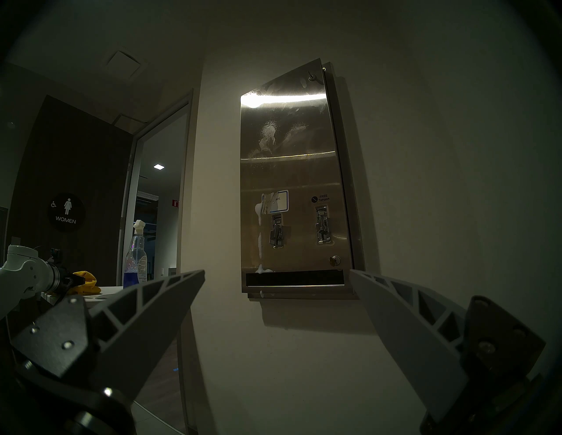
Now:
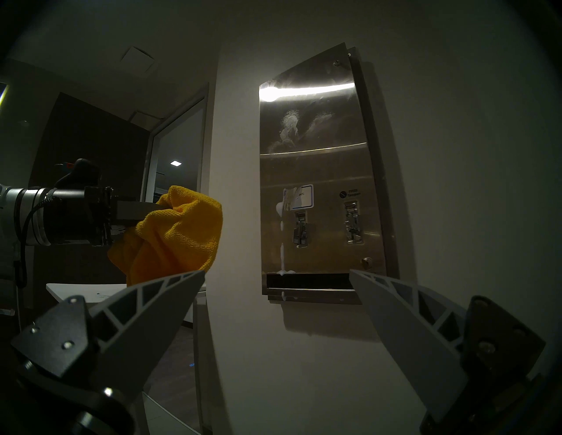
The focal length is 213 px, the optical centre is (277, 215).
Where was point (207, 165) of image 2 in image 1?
[190, 169]
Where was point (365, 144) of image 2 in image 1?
[335, 153]
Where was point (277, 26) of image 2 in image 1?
[259, 37]
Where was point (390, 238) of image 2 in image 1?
[357, 238]
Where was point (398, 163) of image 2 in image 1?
[365, 171]
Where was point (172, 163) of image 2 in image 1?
[155, 167]
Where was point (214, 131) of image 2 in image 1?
[197, 137]
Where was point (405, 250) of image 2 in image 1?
[371, 249]
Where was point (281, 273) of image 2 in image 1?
[259, 272]
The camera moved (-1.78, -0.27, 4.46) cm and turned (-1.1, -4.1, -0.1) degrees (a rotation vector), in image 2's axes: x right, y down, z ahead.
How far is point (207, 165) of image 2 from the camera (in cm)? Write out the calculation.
Match in image 1: (190, 169)
Lens distortion: small
Without the rotation = (190, 169) rotated by (1.1, 4.1, 0.1) degrees = (207, 166)
Shift in y = 166 - 165 = 1 px, too small to triangulate
Depth by eye ≈ 133.3 cm
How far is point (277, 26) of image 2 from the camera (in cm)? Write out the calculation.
Match in image 1: (259, 37)
Lens distortion: too large to triangulate
Depth by eye ≈ 79.9 cm
